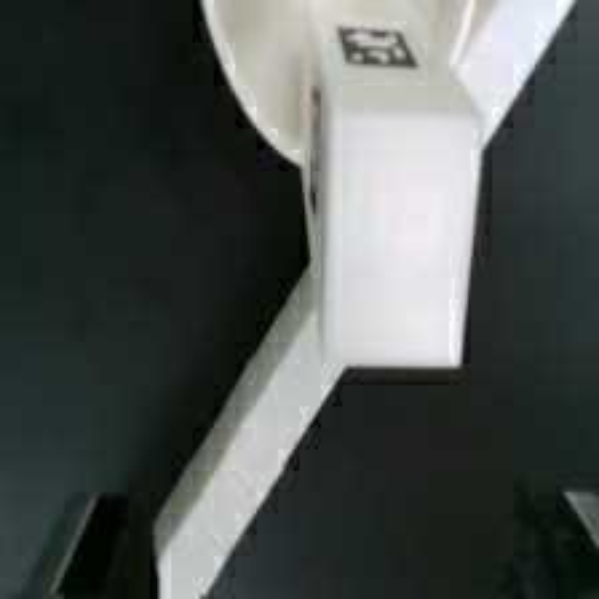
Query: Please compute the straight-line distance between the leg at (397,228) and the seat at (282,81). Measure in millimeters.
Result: 83
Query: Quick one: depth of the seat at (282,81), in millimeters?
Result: 165
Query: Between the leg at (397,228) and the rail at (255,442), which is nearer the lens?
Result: leg
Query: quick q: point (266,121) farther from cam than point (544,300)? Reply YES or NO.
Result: NO
